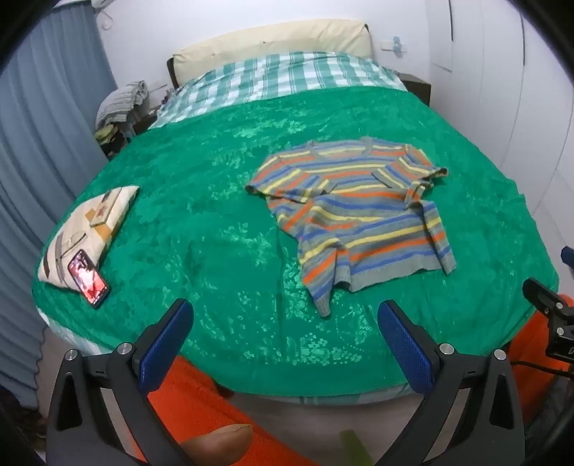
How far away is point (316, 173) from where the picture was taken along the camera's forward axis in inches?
20.06

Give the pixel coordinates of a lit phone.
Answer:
(88,278)

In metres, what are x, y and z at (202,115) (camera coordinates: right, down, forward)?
(-0.468, -0.702, 1.062)

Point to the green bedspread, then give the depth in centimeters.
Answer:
(215, 215), 47.4 centimeters

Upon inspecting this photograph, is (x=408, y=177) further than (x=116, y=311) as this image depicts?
Yes

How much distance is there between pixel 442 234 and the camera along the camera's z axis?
314mm

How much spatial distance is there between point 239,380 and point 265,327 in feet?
0.335

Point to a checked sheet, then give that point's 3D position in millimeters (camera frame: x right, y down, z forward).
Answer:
(287,77), at (22, -1045, 1165)

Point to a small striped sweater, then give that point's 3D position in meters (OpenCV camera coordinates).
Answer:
(362, 212), at (0.153, -0.050, 0.408)

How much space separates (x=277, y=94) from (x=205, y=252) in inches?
42.79

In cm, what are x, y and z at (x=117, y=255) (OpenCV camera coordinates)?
(-43.5, 4.5, 45.6)

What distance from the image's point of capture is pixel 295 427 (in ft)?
1.702

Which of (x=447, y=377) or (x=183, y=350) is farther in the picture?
(x=183, y=350)

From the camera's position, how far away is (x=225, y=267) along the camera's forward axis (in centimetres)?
38.7

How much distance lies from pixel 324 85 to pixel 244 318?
1277 mm

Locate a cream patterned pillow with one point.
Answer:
(86,227)

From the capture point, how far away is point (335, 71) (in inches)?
44.09

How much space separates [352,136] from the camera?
0.598 meters

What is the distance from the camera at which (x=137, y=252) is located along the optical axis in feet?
1.465

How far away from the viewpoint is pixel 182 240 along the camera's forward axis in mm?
443

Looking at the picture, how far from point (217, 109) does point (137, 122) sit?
1.333m

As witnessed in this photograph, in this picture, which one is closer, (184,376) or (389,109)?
(184,376)
